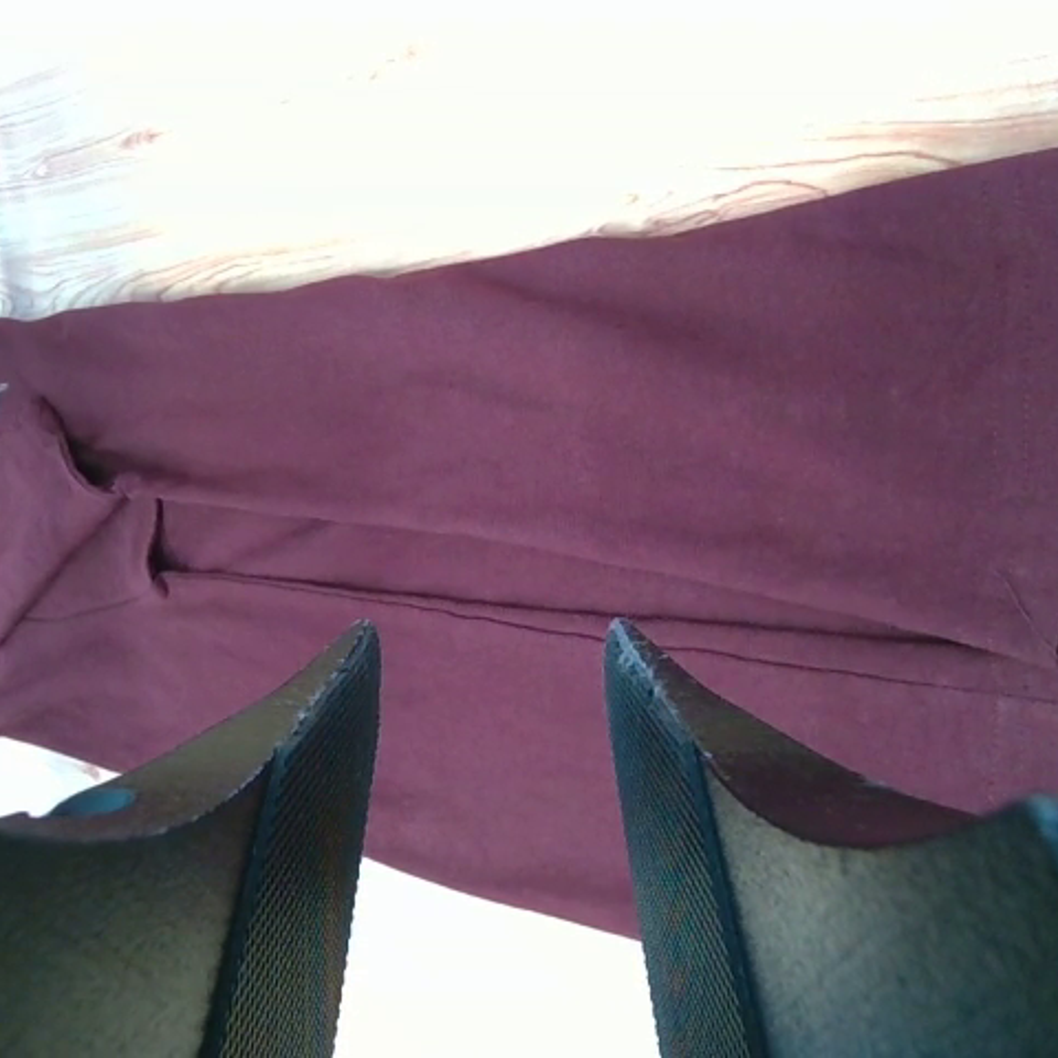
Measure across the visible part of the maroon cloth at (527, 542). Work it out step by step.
Actual size ≈ 23.7 cm
Edge pixels: (482, 262), (589, 922)
Size in pixels = sqrt((589 - 482)^2 + (922 - 262)^2) = 669 px
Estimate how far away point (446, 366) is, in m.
0.297
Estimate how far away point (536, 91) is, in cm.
26.5
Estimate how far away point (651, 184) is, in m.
0.251
